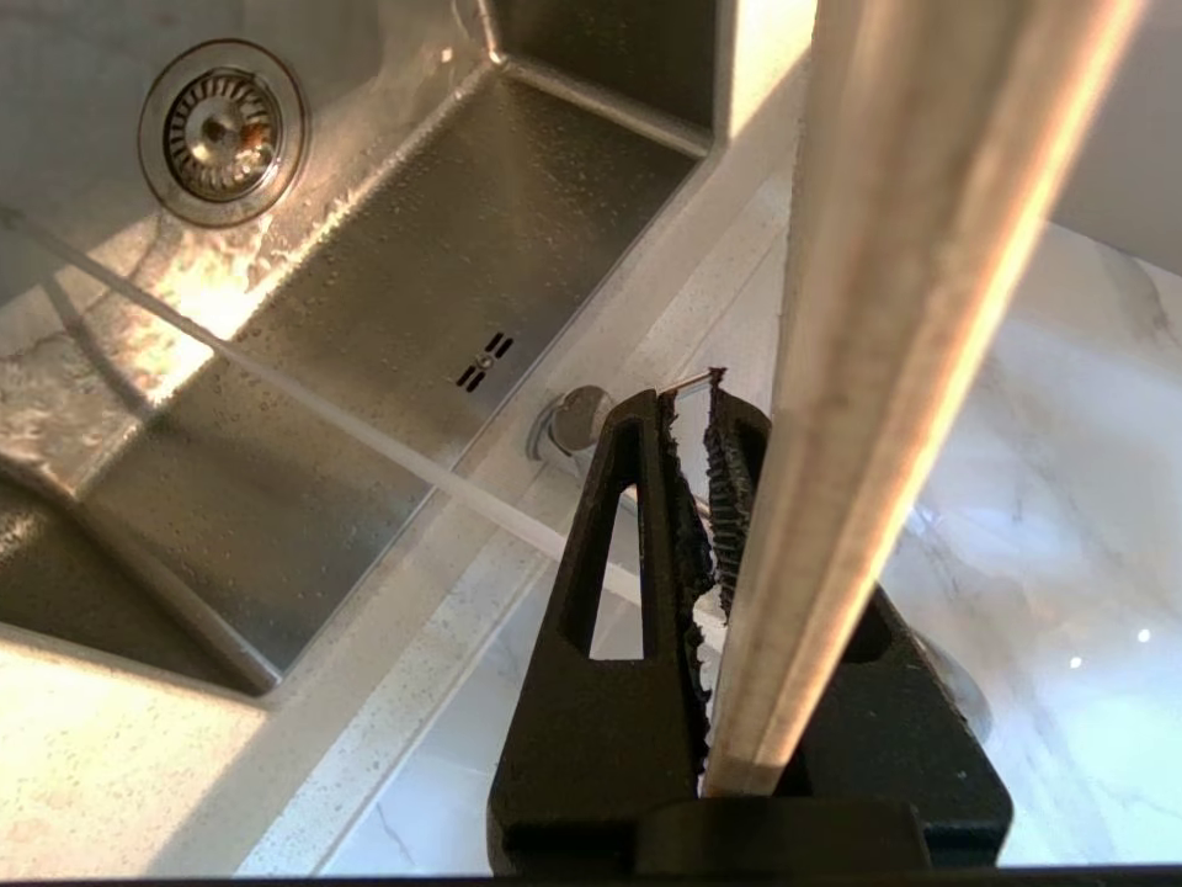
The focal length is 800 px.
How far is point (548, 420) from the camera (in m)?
0.551
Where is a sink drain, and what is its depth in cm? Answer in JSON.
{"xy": [223, 133], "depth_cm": 48.8}
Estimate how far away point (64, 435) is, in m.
0.488
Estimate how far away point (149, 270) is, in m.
0.489
